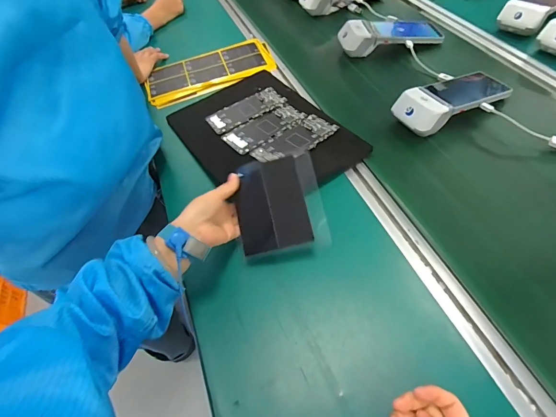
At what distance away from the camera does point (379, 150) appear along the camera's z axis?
0.595 meters

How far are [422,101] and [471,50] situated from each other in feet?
1.000

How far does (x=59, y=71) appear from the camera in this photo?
1.418 feet

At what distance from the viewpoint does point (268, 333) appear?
1.464 ft

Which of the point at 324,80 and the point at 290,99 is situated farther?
the point at 324,80

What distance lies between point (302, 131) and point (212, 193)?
0.767 ft

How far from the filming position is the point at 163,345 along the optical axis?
114.5 centimetres

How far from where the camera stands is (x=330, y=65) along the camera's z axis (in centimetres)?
79.5

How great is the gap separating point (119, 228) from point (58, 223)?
91mm

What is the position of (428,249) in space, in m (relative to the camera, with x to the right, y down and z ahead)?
(0.211, 0.058, 0.484)

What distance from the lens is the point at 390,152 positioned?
593 millimetres

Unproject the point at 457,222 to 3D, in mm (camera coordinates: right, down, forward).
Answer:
(267, 21, 509)

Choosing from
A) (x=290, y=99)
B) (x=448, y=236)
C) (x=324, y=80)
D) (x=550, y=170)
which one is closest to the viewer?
(x=448, y=236)

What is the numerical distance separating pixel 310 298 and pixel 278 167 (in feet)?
0.604

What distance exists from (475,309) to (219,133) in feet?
1.645

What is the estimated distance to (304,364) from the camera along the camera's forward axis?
418 mm

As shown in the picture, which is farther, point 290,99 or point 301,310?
point 290,99

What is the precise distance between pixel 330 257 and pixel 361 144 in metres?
0.234

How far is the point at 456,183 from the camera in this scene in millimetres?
550

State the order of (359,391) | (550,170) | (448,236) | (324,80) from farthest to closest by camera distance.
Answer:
(324,80) → (550,170) → (448,236) → (359,391)

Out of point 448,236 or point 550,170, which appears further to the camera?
point 550,170

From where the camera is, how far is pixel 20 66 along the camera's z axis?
0.412m

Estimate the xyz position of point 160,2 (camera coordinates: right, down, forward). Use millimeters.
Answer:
(-340, -598, 999)
